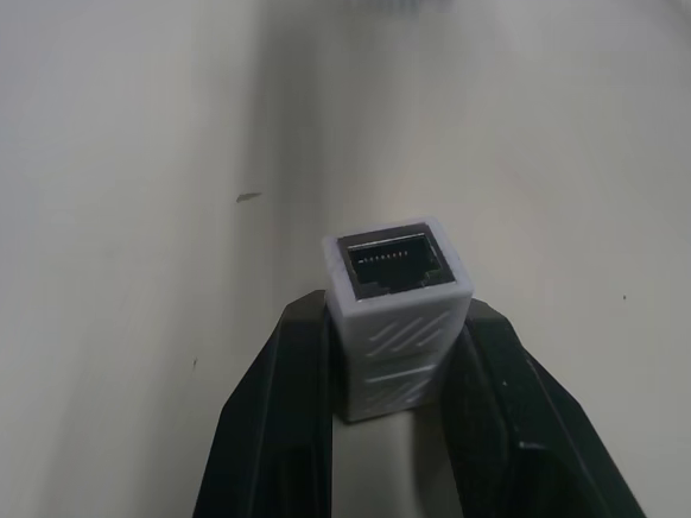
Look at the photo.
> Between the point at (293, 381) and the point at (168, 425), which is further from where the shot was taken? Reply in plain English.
In terms of distance to the camera, between the point at (168, 425) and the point at (293, 381) the larger belongs to the point at (168, 425).
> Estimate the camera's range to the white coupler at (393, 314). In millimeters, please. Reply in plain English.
The camera is separated from the white coupler at (393, 314) by 71 mm.
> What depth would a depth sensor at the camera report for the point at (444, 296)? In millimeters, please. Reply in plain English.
Measured from the camera, the point at (444, 296) is 71 mm away.
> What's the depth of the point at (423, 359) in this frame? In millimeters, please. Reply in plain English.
The point at (423, 359) is at a depth of 79 mm.
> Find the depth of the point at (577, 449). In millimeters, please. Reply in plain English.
The camera is separated from the point at (577, 449) by 60 mm.
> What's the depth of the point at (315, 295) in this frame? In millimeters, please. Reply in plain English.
Along the camera's viewing axis, the point at (315, 295) is 89 mm out.
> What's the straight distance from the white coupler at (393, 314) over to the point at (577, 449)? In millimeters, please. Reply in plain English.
Taking depth into account, the white coupler at (393, 314) and the point at (577, 449) are 30 mm apart.
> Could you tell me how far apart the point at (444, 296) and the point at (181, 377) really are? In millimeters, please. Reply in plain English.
The straight-line distance between the point at (444, 296) and the point at (181, 377) is 61 mm.
